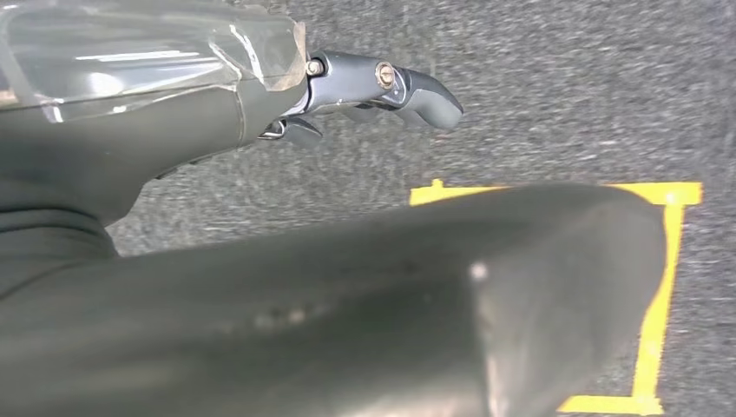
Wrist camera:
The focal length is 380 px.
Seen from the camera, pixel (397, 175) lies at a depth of 568 millimeters.
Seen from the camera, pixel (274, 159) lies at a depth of 553 millimeters.
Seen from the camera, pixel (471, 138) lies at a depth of 560 millimeters.
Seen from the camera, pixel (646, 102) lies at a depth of 561 millimeters.
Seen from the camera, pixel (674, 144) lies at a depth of 578 millimeters.
